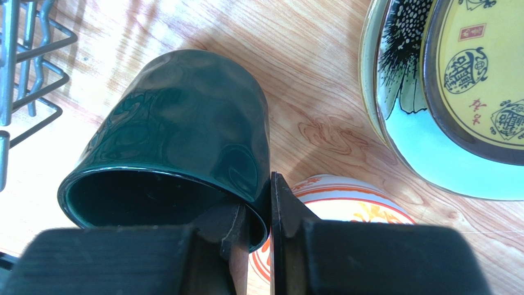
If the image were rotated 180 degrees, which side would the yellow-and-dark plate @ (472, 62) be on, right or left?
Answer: Left
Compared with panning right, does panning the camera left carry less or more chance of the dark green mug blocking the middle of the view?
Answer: More
